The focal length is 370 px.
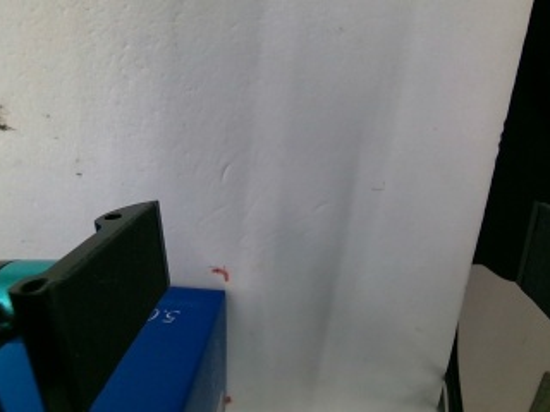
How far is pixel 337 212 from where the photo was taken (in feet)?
0.671

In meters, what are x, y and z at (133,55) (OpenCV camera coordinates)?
(-0.068, -0.073, 0.187)

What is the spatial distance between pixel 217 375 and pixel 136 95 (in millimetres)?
156

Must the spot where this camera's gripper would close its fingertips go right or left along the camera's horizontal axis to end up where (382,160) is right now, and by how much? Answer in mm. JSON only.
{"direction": "right", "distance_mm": 37}

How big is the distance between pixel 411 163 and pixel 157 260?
144mm

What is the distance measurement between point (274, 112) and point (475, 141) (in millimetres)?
106

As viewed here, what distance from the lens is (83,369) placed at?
0.066m

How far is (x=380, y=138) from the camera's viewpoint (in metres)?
0.190

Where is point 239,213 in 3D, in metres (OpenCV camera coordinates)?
(-0.019, 0.004, 0.209)

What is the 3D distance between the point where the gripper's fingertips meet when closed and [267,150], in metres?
0.095

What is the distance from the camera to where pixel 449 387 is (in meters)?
0.243

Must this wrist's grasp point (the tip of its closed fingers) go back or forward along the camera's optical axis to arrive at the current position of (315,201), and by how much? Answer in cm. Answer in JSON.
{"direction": "forward", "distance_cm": 9.2}

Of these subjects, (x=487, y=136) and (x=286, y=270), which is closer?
(x=487, y=136)

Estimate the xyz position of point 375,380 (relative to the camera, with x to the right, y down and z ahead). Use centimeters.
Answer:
(6.7, 11.5, 24.0)

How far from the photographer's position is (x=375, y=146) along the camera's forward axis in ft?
0.628

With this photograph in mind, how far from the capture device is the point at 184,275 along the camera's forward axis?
0.736 ft

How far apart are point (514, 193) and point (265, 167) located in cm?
19.7

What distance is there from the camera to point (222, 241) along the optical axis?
0.215 meters

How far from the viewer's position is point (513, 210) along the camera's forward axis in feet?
0.883

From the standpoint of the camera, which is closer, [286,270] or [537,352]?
[286,270]

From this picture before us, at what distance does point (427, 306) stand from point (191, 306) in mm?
139

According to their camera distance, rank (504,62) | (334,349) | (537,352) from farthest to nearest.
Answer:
(537,352) > (334,349) > (504,62)

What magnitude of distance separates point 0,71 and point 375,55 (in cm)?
18.3

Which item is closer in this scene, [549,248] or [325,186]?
[549,248]

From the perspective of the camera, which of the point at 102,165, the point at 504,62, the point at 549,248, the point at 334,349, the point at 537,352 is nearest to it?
the point at 549,248

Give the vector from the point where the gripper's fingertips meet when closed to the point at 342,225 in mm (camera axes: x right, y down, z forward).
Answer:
(18, 4, 95)

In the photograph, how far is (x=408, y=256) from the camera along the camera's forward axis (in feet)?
0.690
